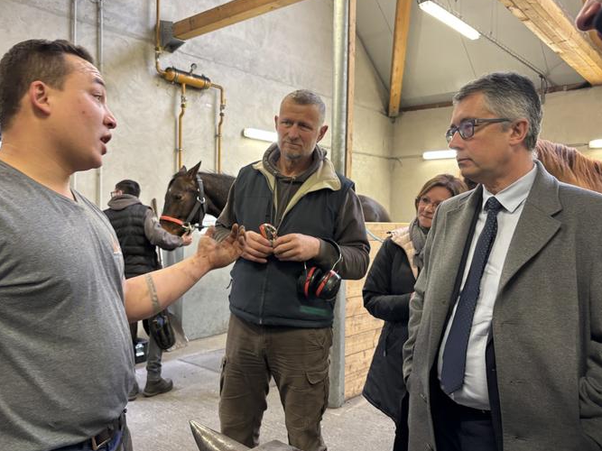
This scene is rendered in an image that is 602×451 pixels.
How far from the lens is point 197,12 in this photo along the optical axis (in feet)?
21.9

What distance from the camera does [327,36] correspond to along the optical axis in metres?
9.03

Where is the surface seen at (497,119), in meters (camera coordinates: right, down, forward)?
(0.64, -0.34, 1.46)

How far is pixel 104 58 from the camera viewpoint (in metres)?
5.55

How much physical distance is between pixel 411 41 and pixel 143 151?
6.70 m

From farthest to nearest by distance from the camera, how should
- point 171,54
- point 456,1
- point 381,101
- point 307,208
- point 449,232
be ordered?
point 381,101 > point 456,1 > point 171,54 > point 307,208 > point 449,232

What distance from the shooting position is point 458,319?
1405 millimetres

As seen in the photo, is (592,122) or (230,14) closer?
(230,14)

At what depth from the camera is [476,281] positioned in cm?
140

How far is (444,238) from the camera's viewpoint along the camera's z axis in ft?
5.19

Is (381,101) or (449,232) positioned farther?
(381,101)

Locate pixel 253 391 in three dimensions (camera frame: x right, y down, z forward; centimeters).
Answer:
(-21, 74, 198)

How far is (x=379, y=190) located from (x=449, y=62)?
10.6 feet

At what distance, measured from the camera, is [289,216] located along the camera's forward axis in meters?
1.99

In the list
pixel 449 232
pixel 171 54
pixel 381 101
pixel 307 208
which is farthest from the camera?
pixel 381 101

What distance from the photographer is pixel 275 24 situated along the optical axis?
7.94 meters

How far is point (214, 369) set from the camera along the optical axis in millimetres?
4387

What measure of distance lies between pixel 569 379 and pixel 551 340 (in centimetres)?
10

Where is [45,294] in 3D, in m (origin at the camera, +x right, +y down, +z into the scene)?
(-0.57, 0.15, 0.98)

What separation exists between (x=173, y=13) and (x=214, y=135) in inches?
70.0

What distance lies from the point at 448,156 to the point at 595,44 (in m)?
3.52

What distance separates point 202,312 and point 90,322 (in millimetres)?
4835
